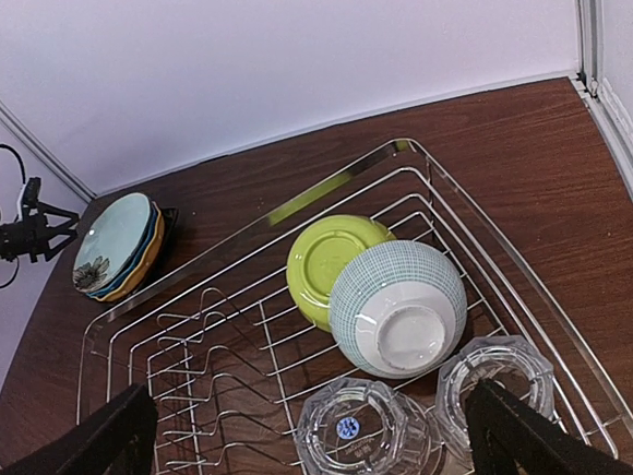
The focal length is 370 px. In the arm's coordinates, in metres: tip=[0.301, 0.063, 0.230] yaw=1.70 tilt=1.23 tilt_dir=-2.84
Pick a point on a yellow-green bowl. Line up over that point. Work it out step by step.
Yellow-green bowl: pixel (331, 241)
Spot straight below the gripper: (403, 447)
Offset right in the image ≈ -0.041 m
Offset up in the image ≈ 0.172 m
Image right, in the arm's axes = (cos(yaw), sin(yaw)) = (cos(1.70), sin(1.70)) = (-0.129, 0.992)
Image up, in the arm's axes = (-sin(yaw), cos(yaw)) = (-0.992, -0.129)
Move = offset right × image right + offset up × image up = -0.041 × (-0.129, 0.992) + 0.172 × (-0.992, -0.129) = (-0.165, -0.063) m
New position = tip + move = (0.301, 0.063) + (-0.165, -0.063) = (0.136, 0.000) m
Distance to move = √((-0.165)² + (-0.063)²) = 0.177 m
Lined up before moving (within 0.02 m)? 0.177 ≥ 0.02, so no
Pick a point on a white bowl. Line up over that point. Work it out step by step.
White bowl: pixel (399, 295)
Spot straight below the gripper: (403, 447)
Offset right in the image ≈ 0.008 m
Offset up in the image ≈ 0.100 m
Image right, in the arm's axes = (cos(yaw), sin(yaw)) = (cos(1.70), sin(1.70)) = (-0.129, 0.992)
Image up, in the arm's axes = (-sin(yaw), cos(yaw)) = (-0.992, -0.129)
Move = offset right × image right + offset up × image up = 0.008 × (-0.129, 0.992) + 0.100 × (-0.992, -0.129) = (-0.100, -0.005) m
New position = tip + move = (0.301, 0.063) + (-0.100, -0.005) = (0.201, 0.058) m
Distance to move = √((-0.100)² + (-0.005)²) = 0.100 m
Lined up before moving (within 0.02 m)? 0.100 ≥ 0.02, so no
